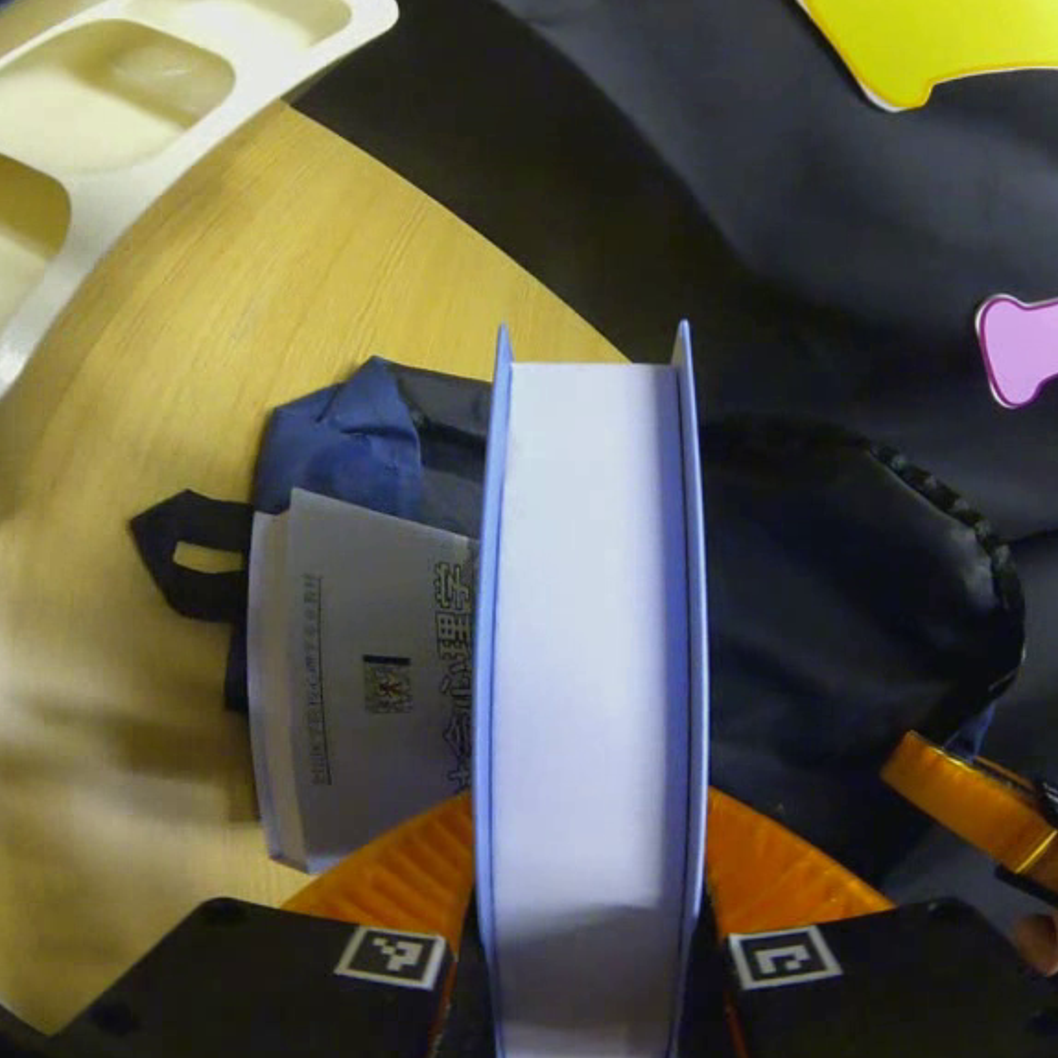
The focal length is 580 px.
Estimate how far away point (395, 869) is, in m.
0.10
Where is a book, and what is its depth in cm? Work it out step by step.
Pixel: (592, 679)
Endpoints: (474, 710), (706, 710)
Size in pixels = 706 - 474 = 232 px
True size ≈ 4.4 cm
Distance from the camera = focal length × true size / size in pixels = 580 × 4.4 / 232 = 11.0 cm
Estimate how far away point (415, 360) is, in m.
0.35
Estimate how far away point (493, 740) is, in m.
0.10
